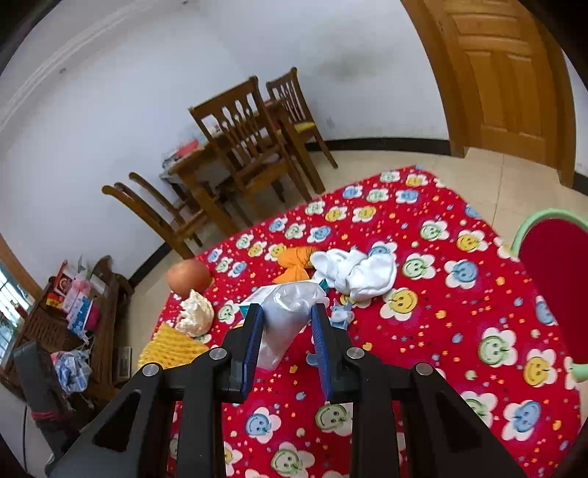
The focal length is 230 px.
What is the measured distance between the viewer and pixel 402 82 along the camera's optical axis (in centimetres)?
107.3

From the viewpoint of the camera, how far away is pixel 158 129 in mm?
1818

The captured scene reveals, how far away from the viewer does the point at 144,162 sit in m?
1.851

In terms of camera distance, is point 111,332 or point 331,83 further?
point 331,83

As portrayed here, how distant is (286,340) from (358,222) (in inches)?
9.06

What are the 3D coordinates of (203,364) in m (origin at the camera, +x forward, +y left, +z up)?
(0.069, 0.030, -0.039)

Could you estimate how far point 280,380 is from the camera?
0.648ft

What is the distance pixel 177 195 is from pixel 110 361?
1727mm

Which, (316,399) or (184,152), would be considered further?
(184,152)

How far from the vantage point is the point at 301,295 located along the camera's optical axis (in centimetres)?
12.5

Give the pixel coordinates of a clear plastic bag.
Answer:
(285, 309)

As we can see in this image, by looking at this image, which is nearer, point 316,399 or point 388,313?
point 316,399

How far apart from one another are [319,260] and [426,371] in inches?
7.14

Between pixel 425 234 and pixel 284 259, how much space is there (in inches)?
7.13

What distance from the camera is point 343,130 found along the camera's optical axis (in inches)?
72.63

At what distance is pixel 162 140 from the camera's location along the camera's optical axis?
74.02 inches

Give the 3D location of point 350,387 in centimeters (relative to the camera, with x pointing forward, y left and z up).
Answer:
(6.5, -2.1, -4.6)

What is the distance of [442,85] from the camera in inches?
33.74
